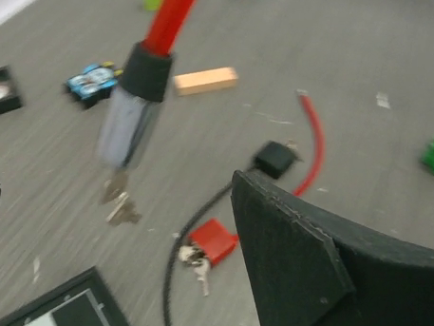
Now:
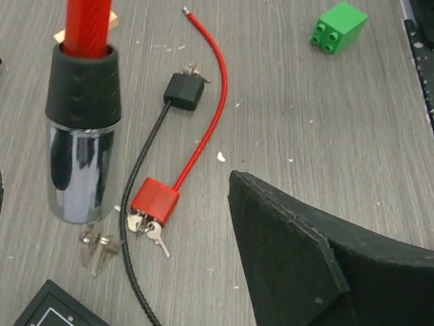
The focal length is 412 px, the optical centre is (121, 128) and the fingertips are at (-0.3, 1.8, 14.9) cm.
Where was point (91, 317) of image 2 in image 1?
[118, 315]
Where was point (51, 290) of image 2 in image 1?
[94, 276]
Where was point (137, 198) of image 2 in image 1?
[196, 232]
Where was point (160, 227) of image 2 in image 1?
[209, 267]
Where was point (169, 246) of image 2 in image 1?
[211, 287]
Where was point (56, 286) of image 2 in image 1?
[99, 275]
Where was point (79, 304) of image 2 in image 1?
[112, 299]
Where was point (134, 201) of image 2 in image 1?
[192, 235]
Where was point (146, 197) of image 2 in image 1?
[205, 234]
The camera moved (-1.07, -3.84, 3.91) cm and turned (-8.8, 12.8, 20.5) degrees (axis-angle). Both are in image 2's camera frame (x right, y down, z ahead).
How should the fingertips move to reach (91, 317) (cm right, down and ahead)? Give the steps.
In image 1: (118, 315)
Lens distortion: small
Without the rotation = (118, 315) rotated by (8.8, -12.8, -20.5) degrees = (82, 251)
Disparity in y = 251 − 317 = -66 px
Pixels from centre = 251 − 128 = 123 px
Depth = (focal length × move down − pixels from centre × move ahead) / disparity = (412 × (-3.84) − 123 × 3.91) / (-66) = (-1582.08 − 480.93) / (-66) = -2063.01 / (-66) = 31.3 cm
Right of the camera = (x − centre x) × depth / focal length = (91 − 121) × 31.3 / 412 = -2.3 cm
Down from the camera = (y − centre y) × depth / focal length = (317 − 128) × 31.3 / 412 = 14.4 cm
From the fingertips = (right, down, depth) − fingertips = (-2.3, 14.4, 31.3) − (-0.3, 1.8, 14.9) = (-2.0, 12.6, 16.4) cm
Would closing now pinch that exact spot? no
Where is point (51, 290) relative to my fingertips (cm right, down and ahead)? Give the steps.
In image 1: (94, 276)
Lens distortion: small
Without the rotation = (94, 276) rotated by (8.8, -12.8, -20.5) degrees = (46, 228)
Disparity in y = 228 − 290 = -62 px
Pixels from centre = 228 − 128 = 100 px
Depth = (focal length × move down − pixels from centre × move ahead) / disparity = (412 × (-3.84) − 100 × 3.91) / (-62) = (-1582.08 − 391) / (-62) = -1973.08 / (-62) = 31.8 cm
Right of the camera = (x − centre x) × depth / focal length = (51 − 121) × 31.8 / 412 = -5.4 cm
Down from the camera = (y − centre y) × depth / focal length = (290 − 128) × 31.8 / 412 = 12.5 cm
From the fingertips = (right, down, depth) − fingertips = (-5.4, 12.5, 31.8) − (-0.3, 1.8, 14.9) = (-5.1, 10.7, 16.9) cm
Would closing now pinch that exact spot? no
